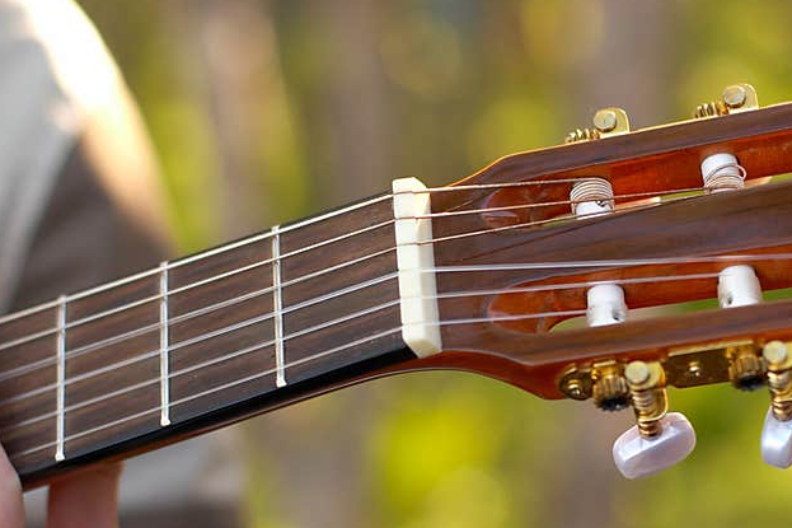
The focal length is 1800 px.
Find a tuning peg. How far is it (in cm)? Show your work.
Position in the image: (785, 405)
Edge pixels: (783, 467), (786, 342)
Apparent size = √((786 − 783)² + (467 − 342)²) = 125 px
Actual size ≈ 3.2 cm
Depth = focal length × actual size / apparent size = 1800 × 3.2 / 125 = 46.1 cm
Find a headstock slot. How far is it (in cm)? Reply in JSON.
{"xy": [670, 168], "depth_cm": 50.5}
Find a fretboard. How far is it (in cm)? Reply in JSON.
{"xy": [192, 340], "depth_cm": 53.9}
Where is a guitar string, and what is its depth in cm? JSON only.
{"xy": [441, 295], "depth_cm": 50.0}
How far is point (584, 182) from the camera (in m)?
0.508
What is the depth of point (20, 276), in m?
0.683
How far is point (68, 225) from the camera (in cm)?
68.3
